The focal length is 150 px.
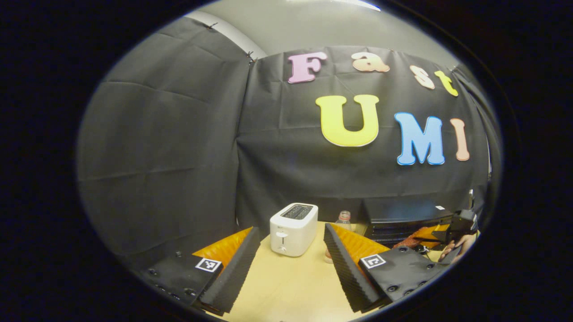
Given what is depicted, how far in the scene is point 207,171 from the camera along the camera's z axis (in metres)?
0.677

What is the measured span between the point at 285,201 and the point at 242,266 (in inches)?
31.16

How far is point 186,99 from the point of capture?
552 mm

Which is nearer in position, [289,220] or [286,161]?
[289,220]

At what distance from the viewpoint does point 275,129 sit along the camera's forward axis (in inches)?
33.97

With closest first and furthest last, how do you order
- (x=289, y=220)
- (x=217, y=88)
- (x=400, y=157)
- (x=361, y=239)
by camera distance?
(x=361, y=239) → (x=289, y=220) → (x=400, y=157) → (x=217, y=88)

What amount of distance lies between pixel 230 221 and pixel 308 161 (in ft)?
2.041

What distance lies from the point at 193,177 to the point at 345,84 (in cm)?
106.0

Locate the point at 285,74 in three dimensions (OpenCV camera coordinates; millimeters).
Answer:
(-10, -776, 902)

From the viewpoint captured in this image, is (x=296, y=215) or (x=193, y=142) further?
(x=193, y=142)

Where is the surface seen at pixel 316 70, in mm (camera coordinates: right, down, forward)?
(214, -753, 803)

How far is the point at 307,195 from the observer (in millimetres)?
783

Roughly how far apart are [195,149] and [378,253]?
783mm

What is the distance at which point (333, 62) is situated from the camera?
752 millimetres

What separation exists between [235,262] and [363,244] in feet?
0.324

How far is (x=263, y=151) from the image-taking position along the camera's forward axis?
2.873 ft

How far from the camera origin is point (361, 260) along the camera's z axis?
6.2cm

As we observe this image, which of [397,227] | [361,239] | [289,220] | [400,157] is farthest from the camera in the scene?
[400,157]

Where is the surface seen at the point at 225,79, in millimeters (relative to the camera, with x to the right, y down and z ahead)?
(-430, -676, 782)

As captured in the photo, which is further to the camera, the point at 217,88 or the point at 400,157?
the point at 217,88

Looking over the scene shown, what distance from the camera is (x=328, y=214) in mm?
744

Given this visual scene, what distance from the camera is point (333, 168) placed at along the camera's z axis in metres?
0.740

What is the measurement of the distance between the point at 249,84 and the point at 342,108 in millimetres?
765
